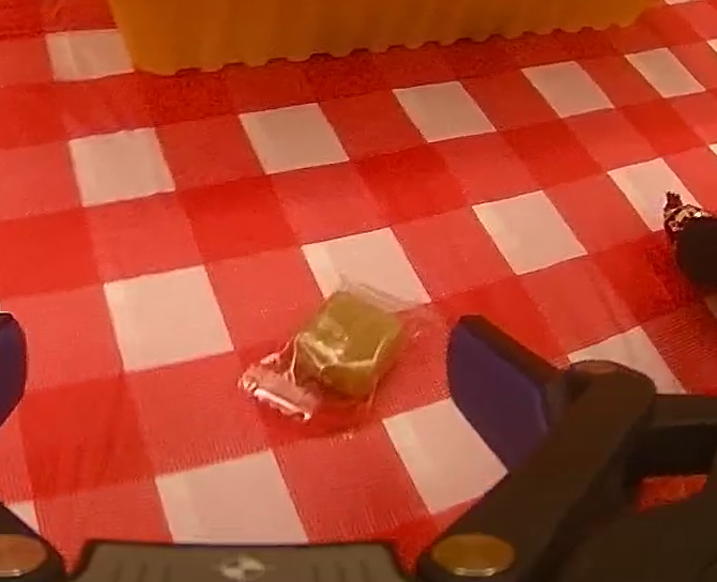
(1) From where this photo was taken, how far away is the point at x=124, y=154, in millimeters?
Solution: Approximately 228 mm.
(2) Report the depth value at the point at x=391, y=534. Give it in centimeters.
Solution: Approximately 17.3 cm.
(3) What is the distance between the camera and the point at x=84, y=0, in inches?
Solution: Approximately 10.6 in.
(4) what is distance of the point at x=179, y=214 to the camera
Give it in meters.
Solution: Approximately 0.219 m.
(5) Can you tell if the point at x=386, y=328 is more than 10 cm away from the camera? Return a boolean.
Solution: True
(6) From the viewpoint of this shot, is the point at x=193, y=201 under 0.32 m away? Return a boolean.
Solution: True
